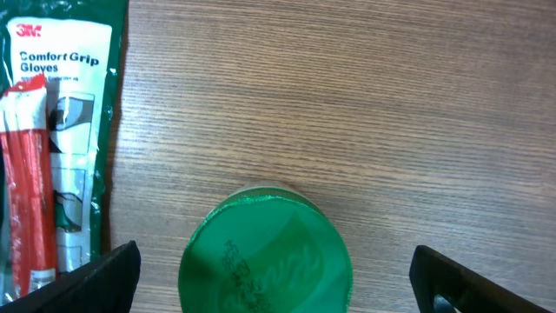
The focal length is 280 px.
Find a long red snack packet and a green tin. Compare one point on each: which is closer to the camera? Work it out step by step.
Long red snack packet: at (23, 130), depth ≈ 16.5 cm
Green tin: at (267, 263), depth ≈ 9.7 cm
Comparison: 9.7 < 16.5
Closer to the camera: green tin
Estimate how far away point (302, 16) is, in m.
0.193
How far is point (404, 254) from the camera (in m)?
0.190
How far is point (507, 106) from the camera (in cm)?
19.4
